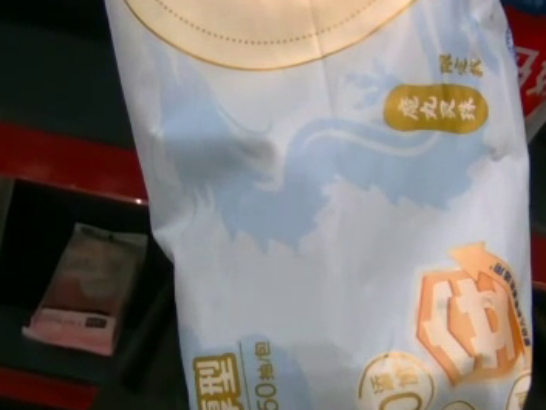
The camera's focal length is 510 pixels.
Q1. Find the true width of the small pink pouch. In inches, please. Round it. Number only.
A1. 5

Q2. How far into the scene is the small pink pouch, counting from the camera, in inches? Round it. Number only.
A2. 30

